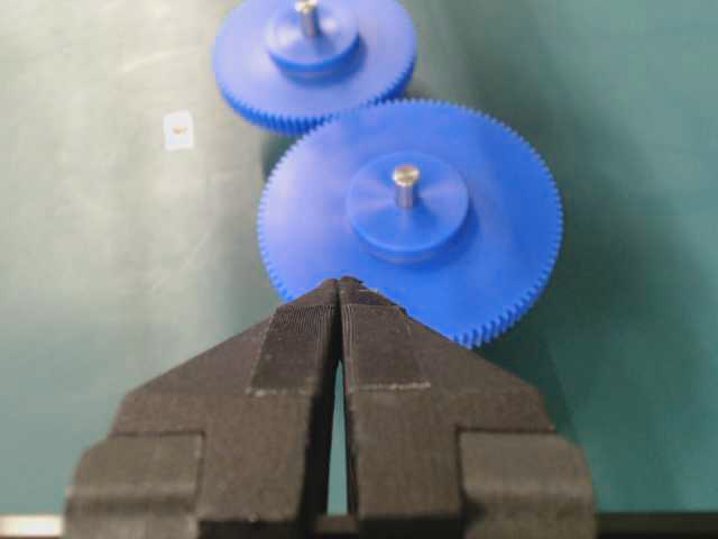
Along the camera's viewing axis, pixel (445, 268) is 0.34 m out.
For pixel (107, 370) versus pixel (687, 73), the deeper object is pixel (687, 73).
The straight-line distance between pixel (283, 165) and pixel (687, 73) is 0.27 m.
